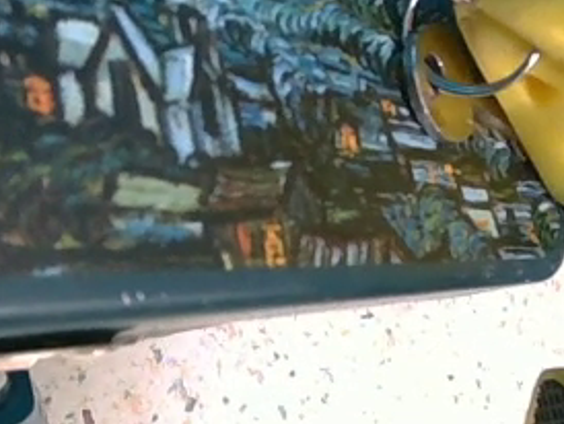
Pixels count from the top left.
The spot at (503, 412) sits 25cm from the camera.
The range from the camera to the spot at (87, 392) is 14cm.
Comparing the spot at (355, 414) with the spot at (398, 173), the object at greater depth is the spot at (355, 414).
